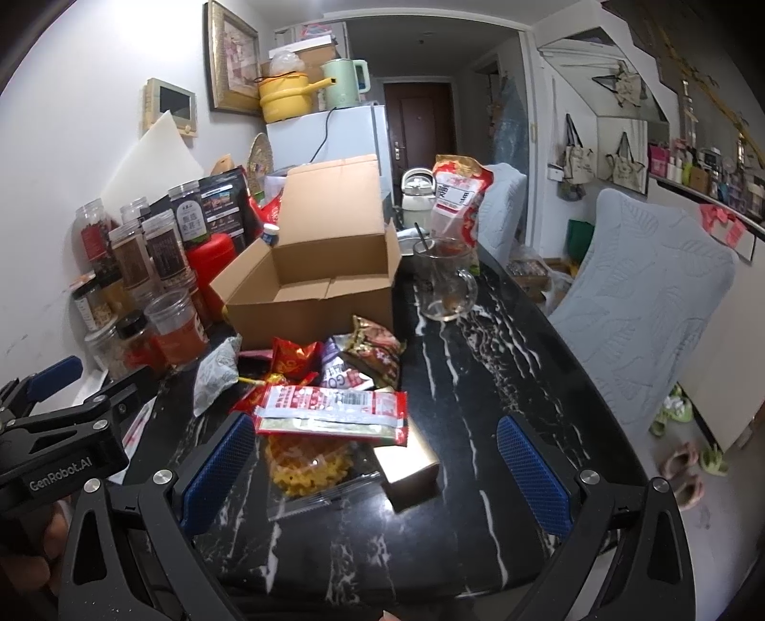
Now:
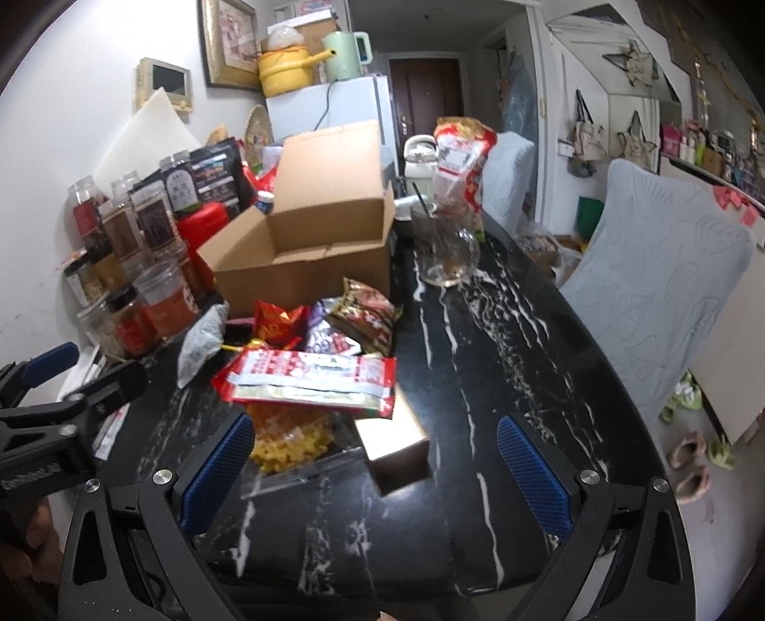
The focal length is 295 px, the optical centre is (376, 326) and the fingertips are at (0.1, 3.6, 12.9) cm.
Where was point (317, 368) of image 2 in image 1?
[337, 402]
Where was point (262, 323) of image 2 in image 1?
[280, 359]
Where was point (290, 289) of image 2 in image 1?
[300, 324]
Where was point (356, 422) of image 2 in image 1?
[374, 450]
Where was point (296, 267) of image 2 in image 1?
[307, 304]
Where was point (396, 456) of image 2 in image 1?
[410, 479]
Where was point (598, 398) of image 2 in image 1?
[586, 420]
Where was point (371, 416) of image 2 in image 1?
[387, 444]
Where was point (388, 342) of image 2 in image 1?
[396, 376]
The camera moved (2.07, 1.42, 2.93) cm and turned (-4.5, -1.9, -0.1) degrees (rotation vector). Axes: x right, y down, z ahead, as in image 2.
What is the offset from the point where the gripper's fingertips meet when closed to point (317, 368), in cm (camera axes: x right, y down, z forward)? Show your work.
Match in image 1: (337, 402)
Lens distortion: small
Corrected for the turn = (337, 402) rotated by (4.5, 1.9, 0.1) degrees = (347, 377)
Disparity in x = 347 - 317 = 30 px
Pixels from centre = 347 - 376 = -29 px
Depth = (focal length × move right - pixels from centre × move ahead) / disparity = (295 × 2.07 - (-29) × 2.93) / 30 = (610.65 - (-84.97)) / 30 = 695.62 / 30 = 23.2 cm
Right of the camera = (x - centre x) × depth / focal length = (317 - 376) × 23.2 / 295 = -4.6 cm
Down from the camera = (y - centre y) × depth / focal length = (368 - 326) × 23.2 / 295 = 3.3 cm
From the fingertips = (right, down, depth) - fingertips = (-4.6, 3.3, 23.2) - (0.1, 3.6, 12.9) = (-4.7, -0.3, 10.3) cm
Between the fingers? no
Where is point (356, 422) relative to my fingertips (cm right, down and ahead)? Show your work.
Match in image 1: (374, 450)
Lens distortion: small
Corrected for the turn = (374, 450) rotated by (4.5, 1.9, 0.1) degrees = (384, 424)
Disparity in x = 384 - 356 = 28 px
Pixels from centre = 384 - 376 = 8 px
Depth = (focal length × move right - pixels from centre × move ahead) / disparity = (295 × 2.07 - 8 × 2.93) / 28 = (610.65 - 23.44) / 28 = 587.21 / 28 = 21.0 cm
Right of the camera ≈ -1.5 cm
Down from the camera ≈ 7.1 cm
From the fingertips = (right, down, depth) - fingertips = (-1.5, 7.1, 21.0) - (0.1, 3.6, 12.9) = (-1.6, 3.5, 8.1) cm
Between the fingers? no
